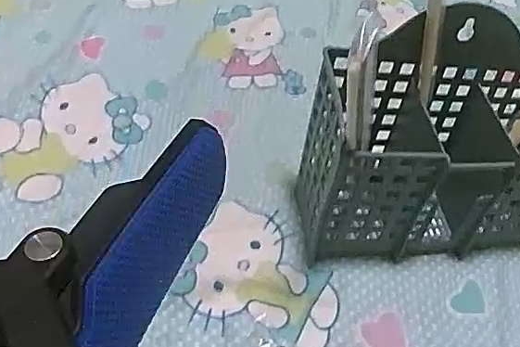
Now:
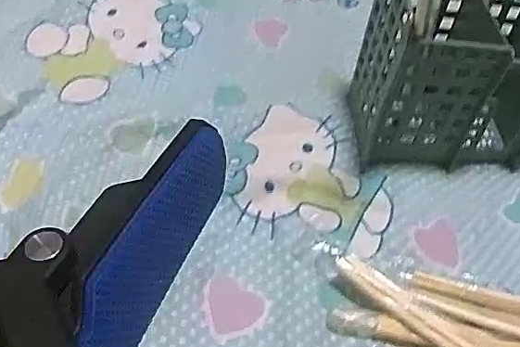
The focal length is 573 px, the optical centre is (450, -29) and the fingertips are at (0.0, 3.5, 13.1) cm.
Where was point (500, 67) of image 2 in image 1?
[438, 172]
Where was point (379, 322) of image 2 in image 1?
out of view
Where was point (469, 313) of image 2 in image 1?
out of view
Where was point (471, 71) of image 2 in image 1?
[409, 177]
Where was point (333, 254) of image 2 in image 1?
out of view
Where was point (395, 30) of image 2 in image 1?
[331, 140]
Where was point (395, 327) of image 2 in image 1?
out of view
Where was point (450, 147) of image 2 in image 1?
[394, 241]
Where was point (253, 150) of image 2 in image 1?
[202, 249]
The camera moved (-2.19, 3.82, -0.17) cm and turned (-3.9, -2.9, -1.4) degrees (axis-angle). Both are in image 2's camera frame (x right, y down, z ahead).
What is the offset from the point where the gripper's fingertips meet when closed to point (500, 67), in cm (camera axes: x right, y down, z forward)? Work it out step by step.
Match in image 1: (438, 172)
Lens distortion: too large to triangulate
Depth ≈ 31.9 cm
Right of the camera = (x - centre x) × depth / focal length = (500 - 450) × 31.9 / 573 = 2.8 cm
Down from the camera = (y - centre y) × depth / focal length = (67 - (-29)) × 31.9 / 573 = 5.3 cm
From the fingertips = (right, down, depth) - fingertips = (2.8, 5.3, 31.9) - (0.0, 3.5, 13.1) = (2.8, 1.8, 18.8) cm
If I closed now, would that point be between the fingertips? no
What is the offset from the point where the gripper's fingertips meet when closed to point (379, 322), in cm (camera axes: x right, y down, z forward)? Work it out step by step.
Match in image 1: out of view, so can't triangulate
Depth ≈ 24.4 cm
Right of the camera ≈ -3.5 cm
Down from the camera ≈ 17.4 cm
From the fingertips = (right, down, depth) - fingertips = (-3.5, 17.4, 24.4) - (0.0, 3.5, 13.1) = (-3.5, 13.9, 11.3) cm
If I closed now, would that point be between the fingertips? no
